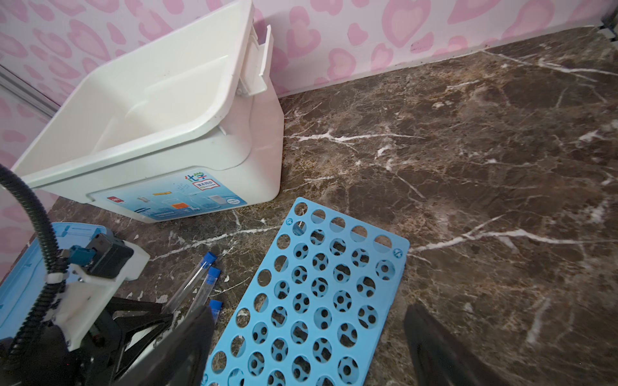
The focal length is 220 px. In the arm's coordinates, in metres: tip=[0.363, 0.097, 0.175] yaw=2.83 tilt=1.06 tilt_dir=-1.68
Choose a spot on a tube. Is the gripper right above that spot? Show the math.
Tube: at (172, 304)
Where the gripper would land: (347, 325)
Gap right in the image ≈ -0.256 m
Gap up in the image ≈ 0.032 m
Image right, in the arm's axes = (cos(yaw), sin(yaw)) = (cos(2.83), sin(2.83)) = (-0.952, 0.307)
Image up, in the arm's axes = (-sin(yaw), cos(yaw)) = (-0.307, -0.952)
Move = gap right * image right + gap up * image up = -0.256 * (-0.952, 0.307) + 0.032 * (-0.307, -0.952) = (0.234, -0.109) m
Goal = tip + move = (0.363, 0.097) + (0.234, -0.109) = (0.597, -0.012) m
Length of the move = sqrt(0.234^2 + (-0.109)^2) = 0.258 m
Lined up (within 0.02 m)? 0.258 >= 0.02, so no
